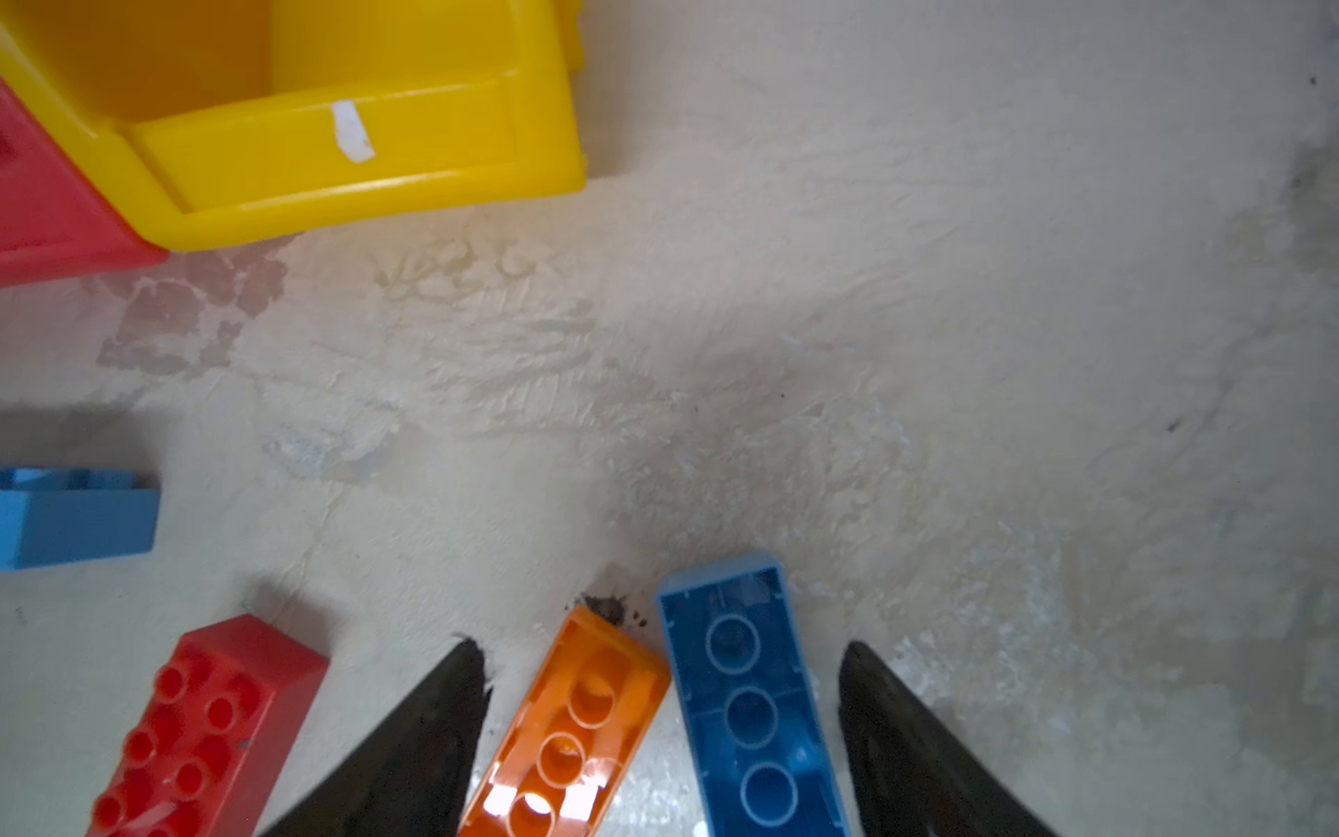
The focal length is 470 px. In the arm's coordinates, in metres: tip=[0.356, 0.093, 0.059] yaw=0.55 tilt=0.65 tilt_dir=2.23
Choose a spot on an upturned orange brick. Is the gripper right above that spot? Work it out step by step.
Upturned orange brick: at (572, 724)
Where the gripper would land: (672, 646)
Gap right in the image ≈ -0.028 m
Gap up in the image ≈ -0.023 m
Image right, in the arm's axes = (cos(yaw), sin(yaw)) = (cos(0.55), sin(0.55)) = (0.853, 0.523)
Image up, in the arm's axes = (-sin(yaw), cos(yaw)) = (-0.523, 0.853)
Move = gap right × image right + gap up × image up = -0.028 × (0.853, 0.523) + (-0.023) × (-0.523, 0.853) = (-0.012, -0.034) m
New position = tip + move = (0.356, 0.093) + (-0.012, -0.034) = (0.344, 0.059) m
Distance to move = √((-0.012)² + (-0.034)²) = 0.036 m
Lined up (within 0.02 m)? 0.036 ≥ 0.02, so no
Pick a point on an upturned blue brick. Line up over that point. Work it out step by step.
Upturned blue brick: at (753, 703)
Where the gripper would land: (672, 646)
Gap right in the image ≈ 0.020 m
Gap up in the image ≈ -0.013 m
Image right, in the arm's axes = (cos(yaw), sin(yaw)) = (cos(0.55), sin(0.55)) = (0.853, 0.523)
Image up, in the arm's axes = (-sin(yaw), cos(yaw)) = (-0.523, 0.853)
Move = gap right × image right + gap up × image up = 0.020 × (0.853, 0.523) + (-0.013) × (-0.523, 0.853) = (0.024, -0.001) m
New position = tip + move = (0.356, 0.093) + (0.024, -0.001) = (0.380, 0.092) m
Distance to move = √(0.024² + (-0.001)²) = 0.024 m
Already lined up (within 0.02 m)? 0.024 ≥ 0.02, so no
